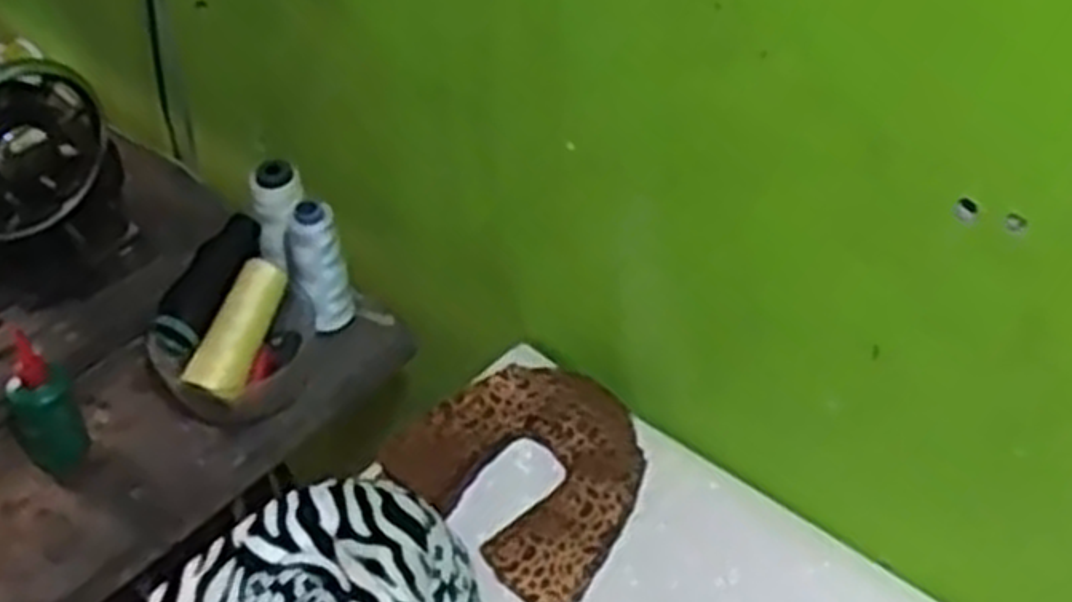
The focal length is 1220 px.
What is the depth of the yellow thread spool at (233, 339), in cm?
92.0
